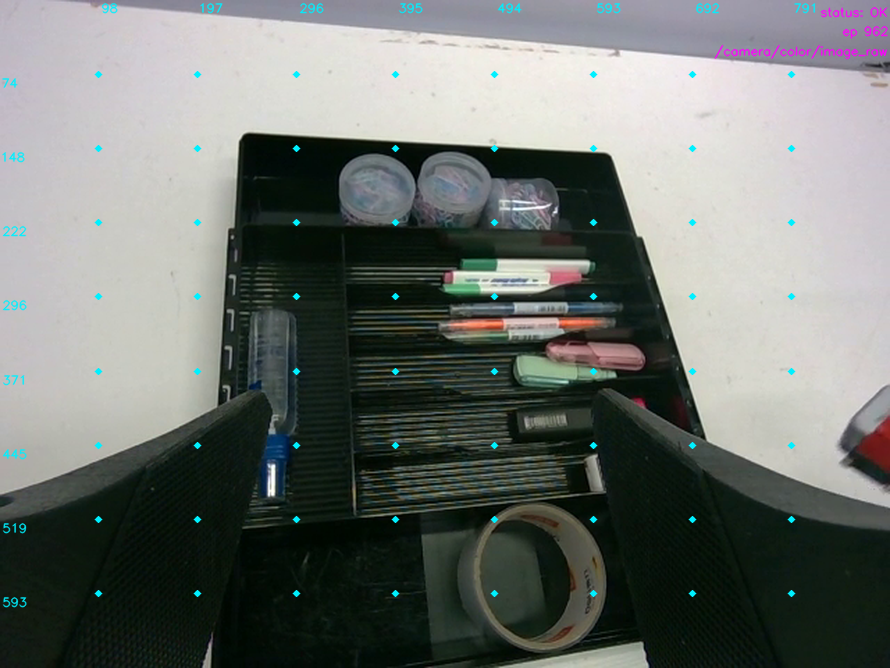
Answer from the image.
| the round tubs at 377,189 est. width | 60 millimetres |
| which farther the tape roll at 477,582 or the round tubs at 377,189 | the round tubs |
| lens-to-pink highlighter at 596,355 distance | 429 millimetres |
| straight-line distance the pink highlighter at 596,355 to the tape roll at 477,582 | 197 millimetres |
